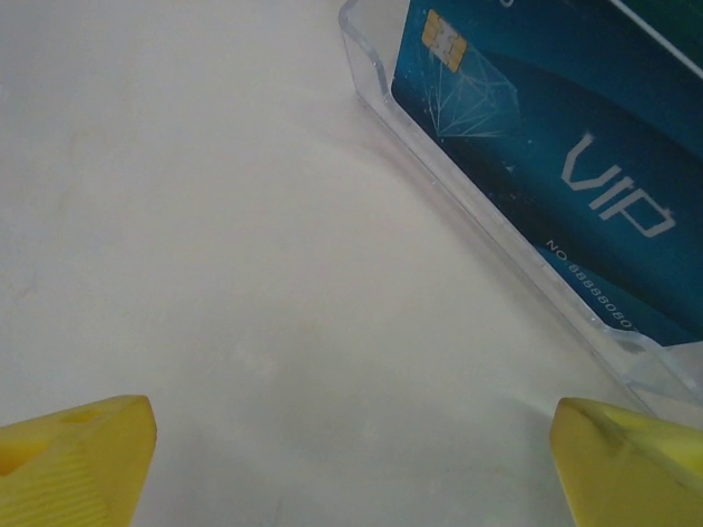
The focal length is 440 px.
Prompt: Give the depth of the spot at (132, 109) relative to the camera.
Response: around 14 centimeters

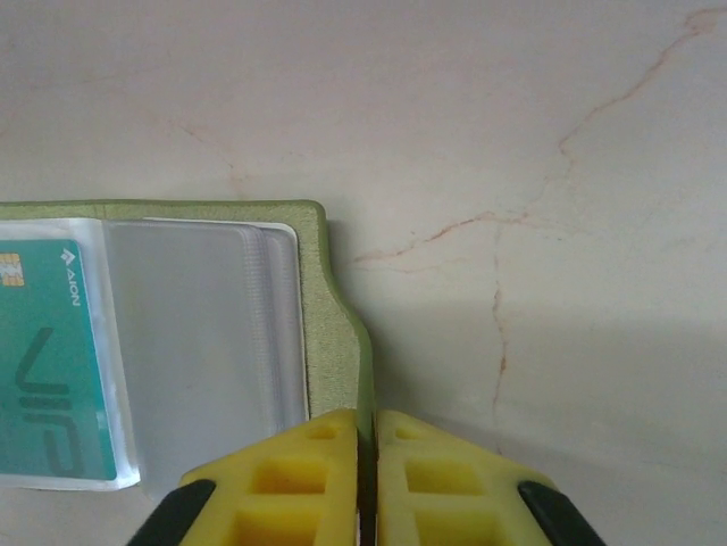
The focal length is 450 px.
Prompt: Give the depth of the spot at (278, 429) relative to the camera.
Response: around 12 centimeters

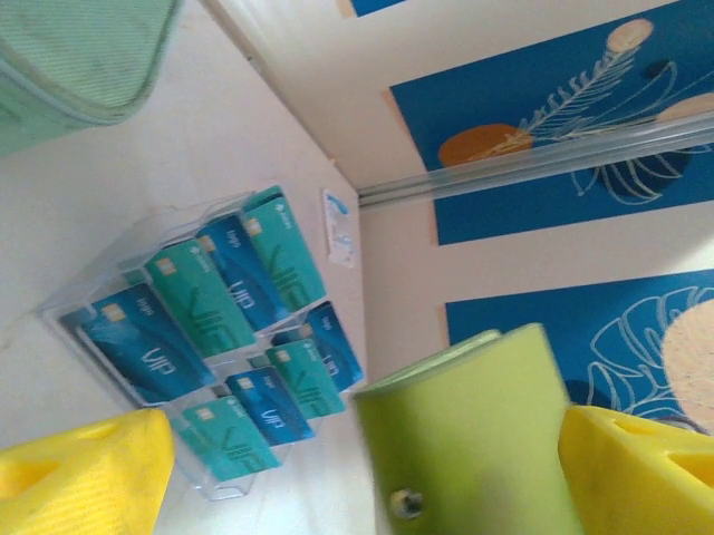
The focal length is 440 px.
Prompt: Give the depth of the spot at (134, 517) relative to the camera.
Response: around 8 centimeters

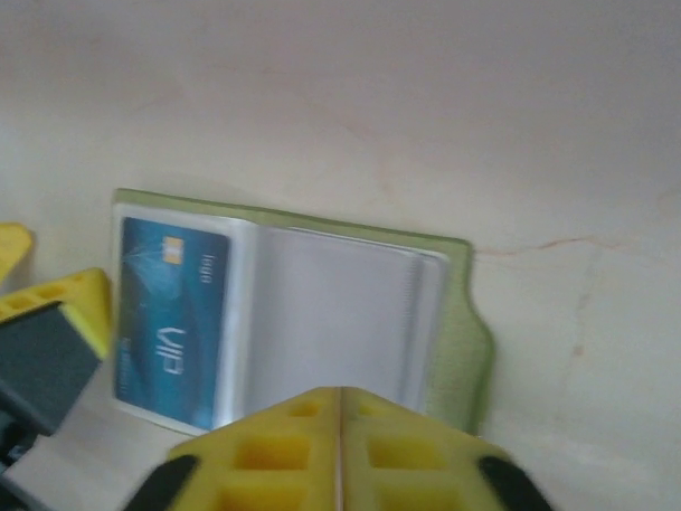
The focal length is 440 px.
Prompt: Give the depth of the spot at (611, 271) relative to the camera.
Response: around 13 centimeters

